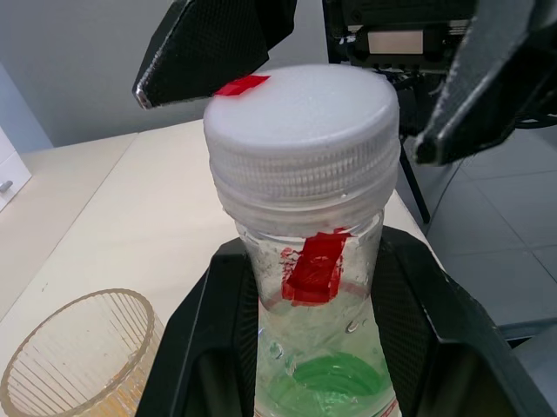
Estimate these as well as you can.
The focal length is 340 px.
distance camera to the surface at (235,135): 5.7 cm
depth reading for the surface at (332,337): 9.0 cm
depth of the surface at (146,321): 18.5 cm
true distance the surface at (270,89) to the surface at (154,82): 2.8 cm
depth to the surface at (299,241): 6.5 cm
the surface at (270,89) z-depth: 7.0 cm
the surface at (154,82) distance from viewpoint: 7.8 cm
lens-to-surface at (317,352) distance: 9.7 cm
